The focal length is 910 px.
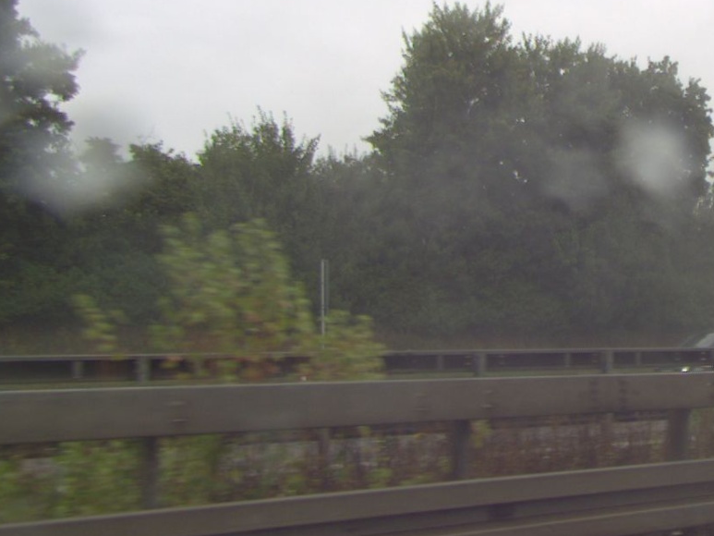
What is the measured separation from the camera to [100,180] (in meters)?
29.9

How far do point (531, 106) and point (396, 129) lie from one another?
191 inches

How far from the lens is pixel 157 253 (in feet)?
95.0

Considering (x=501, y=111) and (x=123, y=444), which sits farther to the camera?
(x=501, y=111)

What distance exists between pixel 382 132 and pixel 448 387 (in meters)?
32.0

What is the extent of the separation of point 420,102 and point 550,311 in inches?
329

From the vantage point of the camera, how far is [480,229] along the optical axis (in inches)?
1241

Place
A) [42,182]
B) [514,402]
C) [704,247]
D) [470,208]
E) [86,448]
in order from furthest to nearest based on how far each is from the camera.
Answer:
[704,247] > [470,208] > [42,182] > [514,402] > [86,448]

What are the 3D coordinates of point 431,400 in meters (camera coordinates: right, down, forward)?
(0.34, 0.56, 4.02)

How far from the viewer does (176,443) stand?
12.4ft

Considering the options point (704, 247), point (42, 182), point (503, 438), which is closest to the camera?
point (503, 438)

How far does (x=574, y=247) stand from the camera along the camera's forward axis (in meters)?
31.6

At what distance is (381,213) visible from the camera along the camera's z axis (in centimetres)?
3163

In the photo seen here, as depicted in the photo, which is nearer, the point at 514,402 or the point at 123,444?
the point at 123,444

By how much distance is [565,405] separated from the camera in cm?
420

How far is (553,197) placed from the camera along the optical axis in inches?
1312

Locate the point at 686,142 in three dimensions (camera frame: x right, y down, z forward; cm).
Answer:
(1291, -477, 3422)

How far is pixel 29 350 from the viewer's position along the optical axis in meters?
6.65

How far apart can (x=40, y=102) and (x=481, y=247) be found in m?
13.9

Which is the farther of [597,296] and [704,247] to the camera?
[704,247]

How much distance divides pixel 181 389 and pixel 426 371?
1.01 meters

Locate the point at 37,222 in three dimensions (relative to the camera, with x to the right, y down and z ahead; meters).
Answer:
(-8.82, -1.22, 28.19)

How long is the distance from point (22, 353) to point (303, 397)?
3.44 metres
